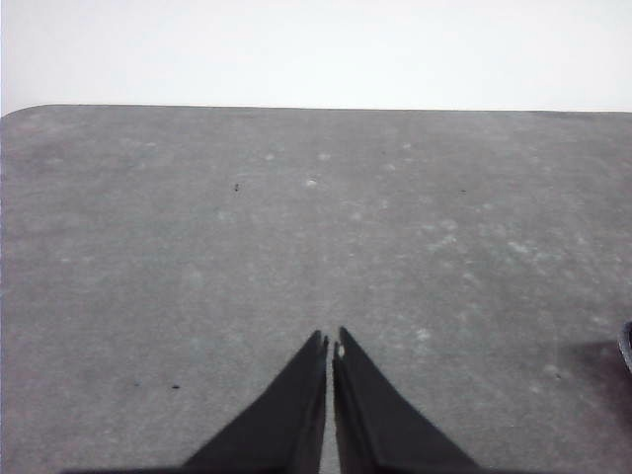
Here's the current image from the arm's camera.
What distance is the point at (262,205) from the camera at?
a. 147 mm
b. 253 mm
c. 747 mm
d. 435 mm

d

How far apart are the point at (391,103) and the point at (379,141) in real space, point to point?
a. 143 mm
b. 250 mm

a

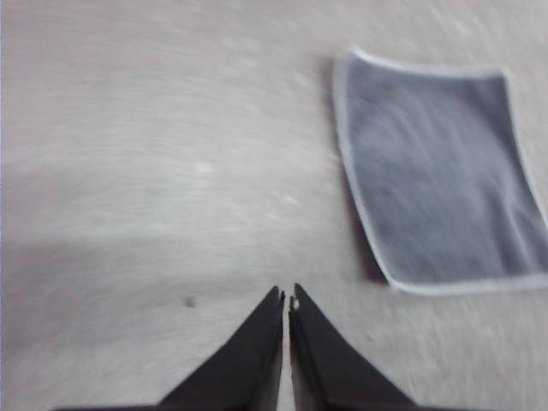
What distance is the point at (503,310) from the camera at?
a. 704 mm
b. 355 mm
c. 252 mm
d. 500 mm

b

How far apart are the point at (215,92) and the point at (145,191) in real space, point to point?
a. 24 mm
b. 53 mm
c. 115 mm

c

